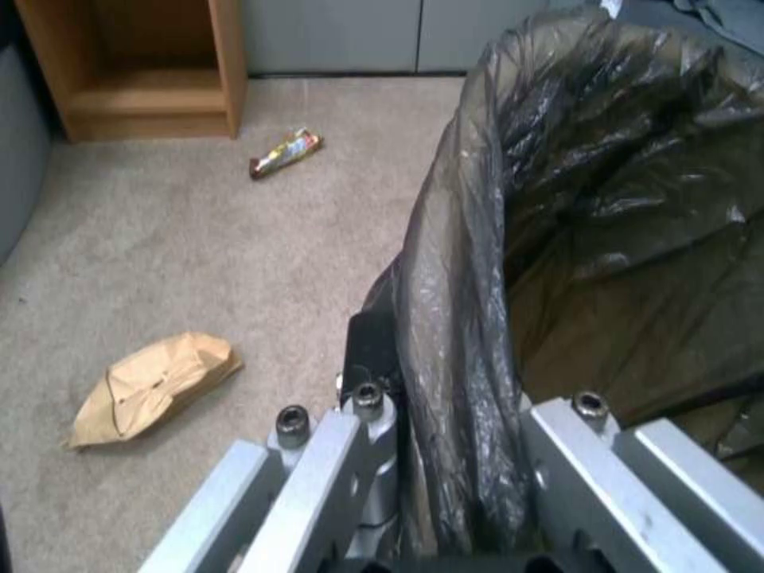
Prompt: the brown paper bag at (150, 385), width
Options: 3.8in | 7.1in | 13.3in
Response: 3.8in

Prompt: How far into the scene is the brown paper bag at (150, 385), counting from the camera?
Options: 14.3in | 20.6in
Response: 20.6in

